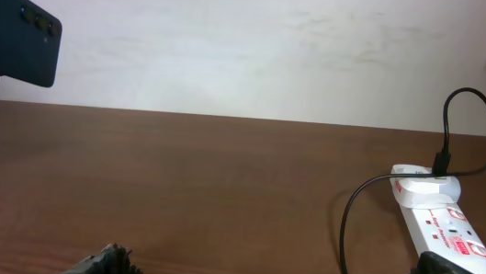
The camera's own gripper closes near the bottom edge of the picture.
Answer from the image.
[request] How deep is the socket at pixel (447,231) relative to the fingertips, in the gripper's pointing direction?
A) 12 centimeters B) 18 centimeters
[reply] B) 18 centimeters
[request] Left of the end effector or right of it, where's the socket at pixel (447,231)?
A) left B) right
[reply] B) right
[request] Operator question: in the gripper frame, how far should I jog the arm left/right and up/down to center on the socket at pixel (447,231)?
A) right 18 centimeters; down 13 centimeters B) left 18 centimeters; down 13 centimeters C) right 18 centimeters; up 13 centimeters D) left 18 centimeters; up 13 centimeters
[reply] A) right 18 centimeters; down 13 centimeters
